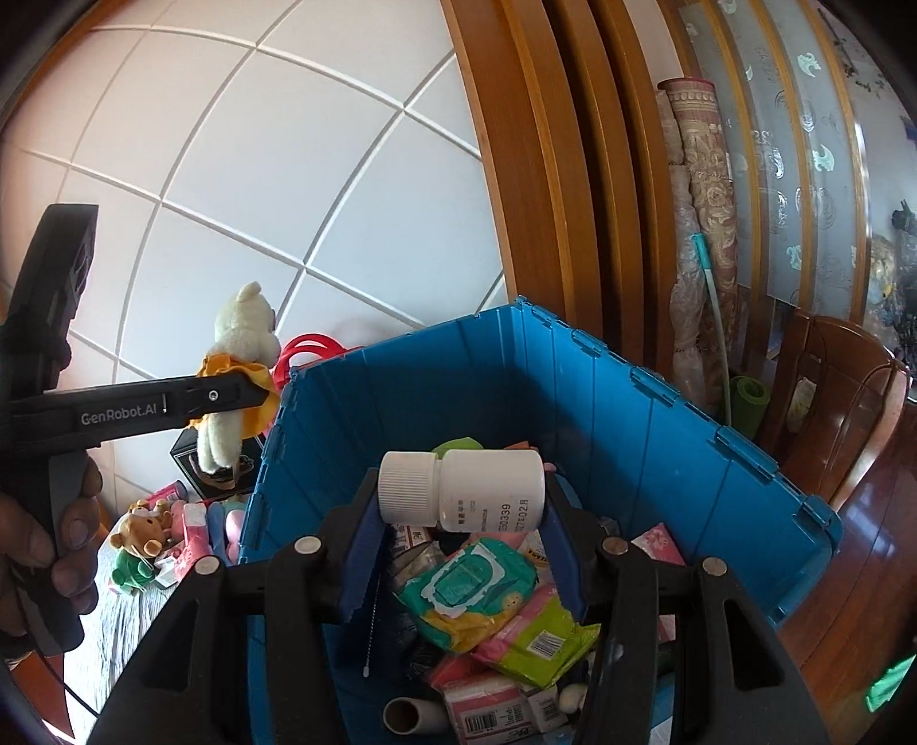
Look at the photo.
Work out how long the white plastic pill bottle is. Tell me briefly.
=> Looks like 5.1 cm.
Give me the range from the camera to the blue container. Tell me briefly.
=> Roughly 63.8 cm.
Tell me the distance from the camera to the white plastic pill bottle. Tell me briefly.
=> 10.3 cm, roughly.
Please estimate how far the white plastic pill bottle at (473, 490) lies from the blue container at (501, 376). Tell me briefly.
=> Around 54.3 cm, point to point.
